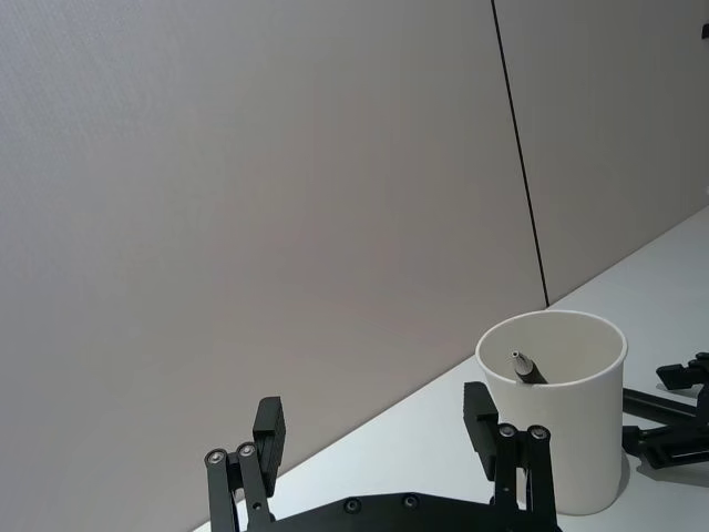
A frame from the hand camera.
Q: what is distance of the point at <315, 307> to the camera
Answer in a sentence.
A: Its depth is about 38.5 cm.
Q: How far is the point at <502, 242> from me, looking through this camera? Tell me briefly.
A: About 48.2 cm from the camera.
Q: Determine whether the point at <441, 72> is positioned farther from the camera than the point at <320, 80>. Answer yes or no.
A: yes
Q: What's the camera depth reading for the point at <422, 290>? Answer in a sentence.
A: The point at <422, 290> sits about 43.9 cm away.
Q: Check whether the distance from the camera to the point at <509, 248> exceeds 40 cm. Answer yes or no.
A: yes
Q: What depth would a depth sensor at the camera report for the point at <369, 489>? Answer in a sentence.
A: It's roughly 34.8 cm from the lens.
